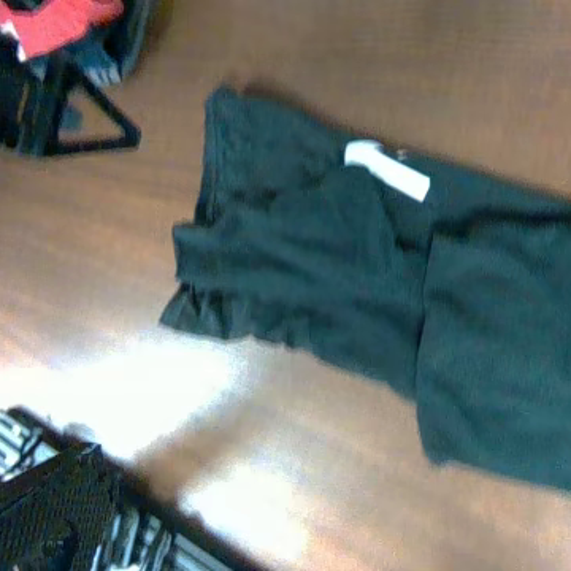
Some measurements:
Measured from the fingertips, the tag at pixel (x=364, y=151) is 37.1 centimeters away.
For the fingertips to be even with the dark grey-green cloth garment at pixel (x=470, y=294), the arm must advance 26.3 centimeters.
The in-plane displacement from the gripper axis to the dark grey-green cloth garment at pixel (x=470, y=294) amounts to 8.6 centimeters to the right and 9.0 centimeters down.
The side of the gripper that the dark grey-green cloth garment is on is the right.
